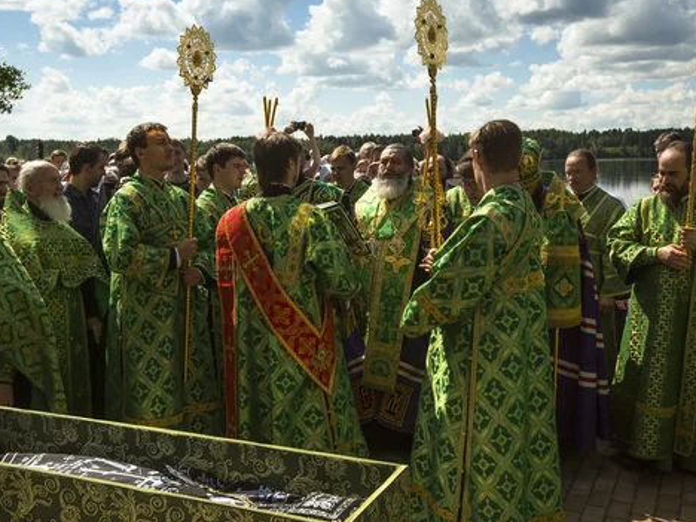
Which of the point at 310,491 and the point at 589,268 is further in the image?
the point at 589,268

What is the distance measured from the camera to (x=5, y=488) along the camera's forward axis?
232 centimetres

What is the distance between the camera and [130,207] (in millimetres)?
4606

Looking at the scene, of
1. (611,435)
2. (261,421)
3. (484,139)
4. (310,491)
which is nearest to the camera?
(310,491)

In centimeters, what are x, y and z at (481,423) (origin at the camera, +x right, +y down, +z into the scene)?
(60, 73, 355)

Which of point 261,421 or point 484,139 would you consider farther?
point 261,421

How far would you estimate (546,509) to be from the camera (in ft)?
12.1

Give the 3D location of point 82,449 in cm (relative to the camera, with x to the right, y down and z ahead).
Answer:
(-94, 67, 275)

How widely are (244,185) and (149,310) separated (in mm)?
1691

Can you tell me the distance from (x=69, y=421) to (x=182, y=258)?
195cm

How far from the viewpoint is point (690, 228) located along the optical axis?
15.5ft

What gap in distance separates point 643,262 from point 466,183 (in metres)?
1.27

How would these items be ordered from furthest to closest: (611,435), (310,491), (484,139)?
1. (611,435)
2. (484,139)
3. (310,491)

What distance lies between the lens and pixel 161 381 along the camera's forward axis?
4.72 meters

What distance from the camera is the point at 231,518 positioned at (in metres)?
2.02

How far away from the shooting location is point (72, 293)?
5066 mm

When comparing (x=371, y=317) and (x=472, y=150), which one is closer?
(x=472, y=150)

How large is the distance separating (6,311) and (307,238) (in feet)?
4.94

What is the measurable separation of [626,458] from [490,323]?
243 cm

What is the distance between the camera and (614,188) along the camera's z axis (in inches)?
294

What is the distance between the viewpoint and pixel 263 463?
2507mm

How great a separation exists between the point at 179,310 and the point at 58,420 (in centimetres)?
206

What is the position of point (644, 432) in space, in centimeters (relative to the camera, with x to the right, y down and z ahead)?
(190, 110, 507)
